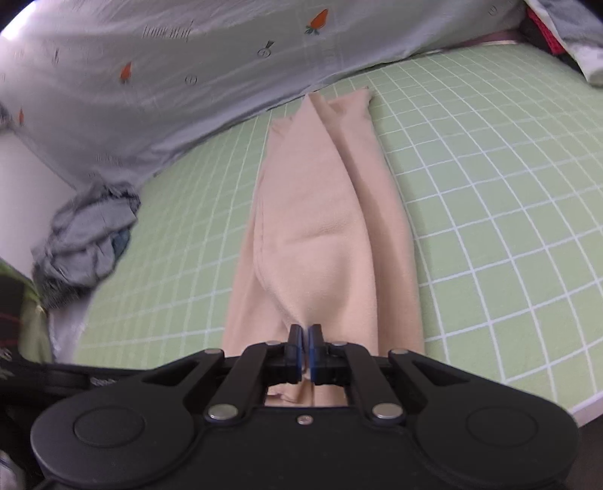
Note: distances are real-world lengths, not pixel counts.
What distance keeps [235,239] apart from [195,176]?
0.280m

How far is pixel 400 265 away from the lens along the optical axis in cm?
21.8

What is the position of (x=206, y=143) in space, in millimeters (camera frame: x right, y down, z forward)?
(-258, -303, 638)

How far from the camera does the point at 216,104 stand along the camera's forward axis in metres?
0.594

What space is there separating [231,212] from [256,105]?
35.6 cm

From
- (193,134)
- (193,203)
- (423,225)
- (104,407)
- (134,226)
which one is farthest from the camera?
(193,134)

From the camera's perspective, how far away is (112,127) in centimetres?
59.7

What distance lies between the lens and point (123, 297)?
409 mm

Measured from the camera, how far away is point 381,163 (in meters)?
0.284

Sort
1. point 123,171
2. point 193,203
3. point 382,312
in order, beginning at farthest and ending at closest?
point 123,171
point 193,203
point 382,312

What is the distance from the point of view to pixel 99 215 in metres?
0.543

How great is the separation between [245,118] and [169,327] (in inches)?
20.32

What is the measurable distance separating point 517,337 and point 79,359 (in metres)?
0.649

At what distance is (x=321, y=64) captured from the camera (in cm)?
51.6

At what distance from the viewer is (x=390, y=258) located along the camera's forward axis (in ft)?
0.735

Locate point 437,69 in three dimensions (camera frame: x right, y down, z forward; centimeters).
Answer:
(24.9, -36.9, 40.3)

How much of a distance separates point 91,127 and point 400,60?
85.6 centimetres

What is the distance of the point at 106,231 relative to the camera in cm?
52.2

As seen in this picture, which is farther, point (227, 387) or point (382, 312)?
point (382, 312)

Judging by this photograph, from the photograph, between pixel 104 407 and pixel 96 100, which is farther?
pixel 96 100

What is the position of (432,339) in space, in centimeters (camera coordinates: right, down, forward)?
(9.0, 5.6, 18.4)

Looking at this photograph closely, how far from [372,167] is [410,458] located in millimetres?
284

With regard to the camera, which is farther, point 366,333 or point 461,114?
point 461,114
